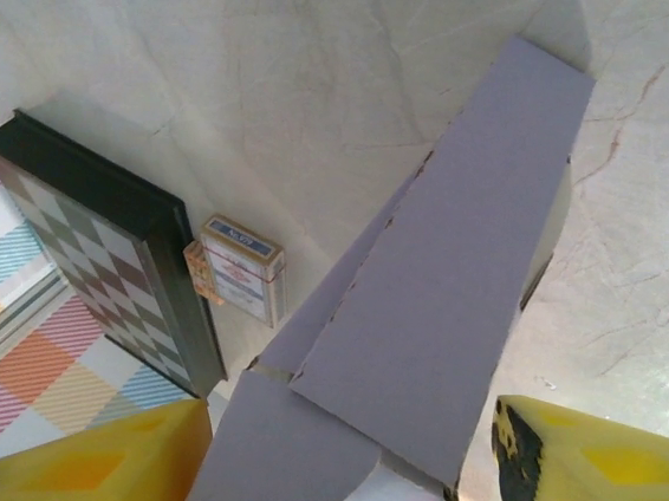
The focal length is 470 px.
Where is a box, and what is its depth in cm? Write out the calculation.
Position in the image: (247, 261)
Endpoints: (200, 242), (285, 292)
Size in pixels = sqrt((285 - 200)^2 + (292 - 242)^2) = 99 px
Actual size: about 7.0 cm
Depth = focal length * actual size / size in pixels = 470 * 7.0 / 99 = 33.2 cm
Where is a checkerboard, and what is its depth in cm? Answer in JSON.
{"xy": [97, 255], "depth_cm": 39.8}
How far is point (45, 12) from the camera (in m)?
0.27
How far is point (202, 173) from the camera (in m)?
0.30
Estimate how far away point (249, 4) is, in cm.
19.1
